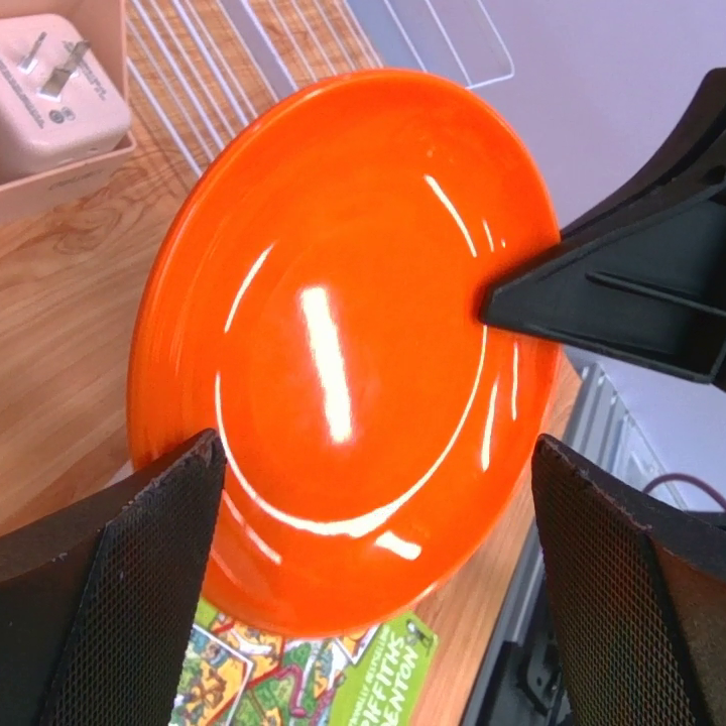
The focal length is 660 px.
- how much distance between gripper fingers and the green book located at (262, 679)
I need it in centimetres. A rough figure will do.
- 19 centimetres
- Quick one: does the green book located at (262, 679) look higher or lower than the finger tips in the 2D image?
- lower
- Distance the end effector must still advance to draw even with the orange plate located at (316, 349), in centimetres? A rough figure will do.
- 3 centimetres
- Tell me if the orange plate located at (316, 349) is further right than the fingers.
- no
